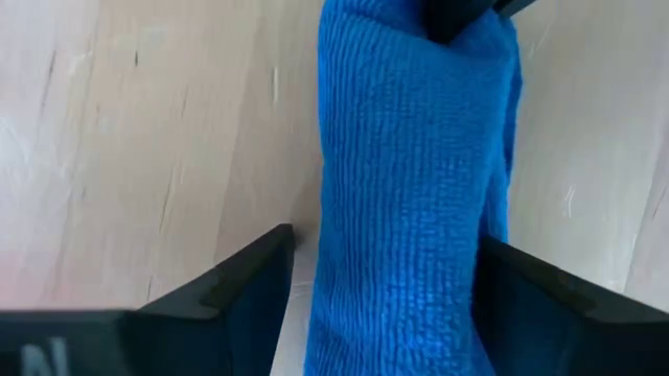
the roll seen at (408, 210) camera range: 84mm
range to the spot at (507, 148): 104mm
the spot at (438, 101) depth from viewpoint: 86mm
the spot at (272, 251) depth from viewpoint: 86mm
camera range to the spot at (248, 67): 102mm
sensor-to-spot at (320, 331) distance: 92mm
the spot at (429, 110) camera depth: 85mm
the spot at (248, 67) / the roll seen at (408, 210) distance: 63mm
